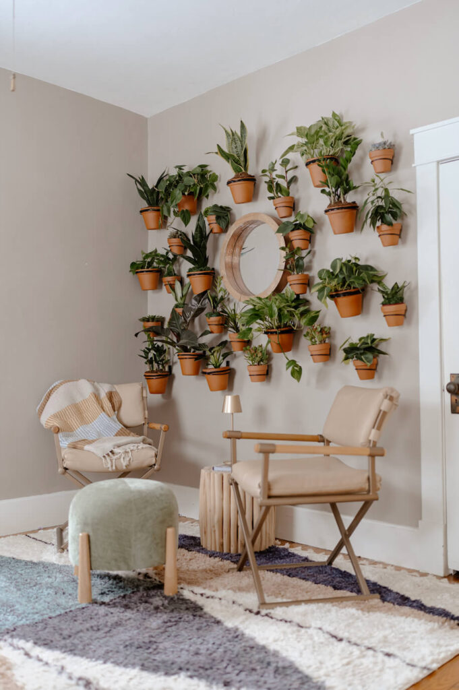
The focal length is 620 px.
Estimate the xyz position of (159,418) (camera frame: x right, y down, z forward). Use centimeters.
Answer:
(-49, 52, 430)

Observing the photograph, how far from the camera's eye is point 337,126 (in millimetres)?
3184

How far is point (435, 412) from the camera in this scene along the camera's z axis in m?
2.88

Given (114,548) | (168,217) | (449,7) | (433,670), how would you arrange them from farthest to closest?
(168,217)
(449,7)
(114,548)
(433,670)

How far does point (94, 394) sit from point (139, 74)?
78.9 inches

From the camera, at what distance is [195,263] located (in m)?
3.91

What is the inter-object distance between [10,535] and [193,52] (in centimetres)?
300

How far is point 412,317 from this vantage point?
3002 mm

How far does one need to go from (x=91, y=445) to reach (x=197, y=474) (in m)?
0.88

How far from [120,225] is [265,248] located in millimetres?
1194

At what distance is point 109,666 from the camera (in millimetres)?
1886

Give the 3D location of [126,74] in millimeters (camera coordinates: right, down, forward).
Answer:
(-642, -1685, 3842)

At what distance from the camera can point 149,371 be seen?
13.6ft

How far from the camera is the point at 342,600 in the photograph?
2.38m

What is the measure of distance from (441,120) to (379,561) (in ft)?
7.07

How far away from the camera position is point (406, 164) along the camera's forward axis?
3.04 meters

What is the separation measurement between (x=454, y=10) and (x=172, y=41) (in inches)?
58.8

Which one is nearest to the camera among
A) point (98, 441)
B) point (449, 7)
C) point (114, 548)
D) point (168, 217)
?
point (114, 548)

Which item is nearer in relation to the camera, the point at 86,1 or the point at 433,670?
the point at 433,670

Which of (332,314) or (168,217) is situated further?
(168,217)

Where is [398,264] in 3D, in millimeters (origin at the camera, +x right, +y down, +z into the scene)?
(839, -400, 3061)

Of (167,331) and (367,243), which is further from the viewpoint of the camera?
(167,331)

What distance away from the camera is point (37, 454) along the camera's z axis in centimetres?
380
